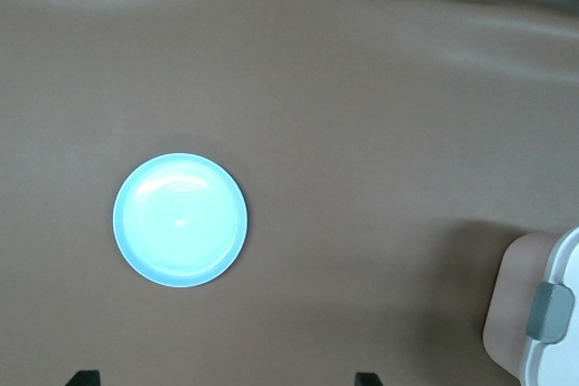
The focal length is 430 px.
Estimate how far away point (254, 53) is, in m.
0.602
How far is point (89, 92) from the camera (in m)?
0.601
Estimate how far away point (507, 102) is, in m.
0.610
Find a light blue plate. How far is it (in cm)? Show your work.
Location: (180, 215)
Edge pixels: (113, 220), (246, 220)
Apparent size = 246 - 113 = 133 px
True size ~ 18.5 cm
Depth = focal length * true size / apparent size = 430 * 18.5 / 133 = 59.8 cm
